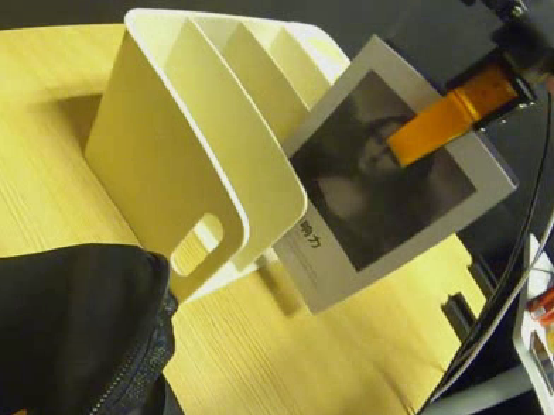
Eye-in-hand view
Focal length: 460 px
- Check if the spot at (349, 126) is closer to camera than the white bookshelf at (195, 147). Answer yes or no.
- no
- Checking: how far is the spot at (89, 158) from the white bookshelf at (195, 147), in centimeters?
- Estimated: 18.8 centimeters.
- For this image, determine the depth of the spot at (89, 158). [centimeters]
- I'd estimate 47.1 centimeters.
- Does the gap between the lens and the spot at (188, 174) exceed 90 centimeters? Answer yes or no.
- no
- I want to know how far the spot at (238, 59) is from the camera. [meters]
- Roughly 0.504 meters from the viewpoint.
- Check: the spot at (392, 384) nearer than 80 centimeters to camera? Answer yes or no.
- yes
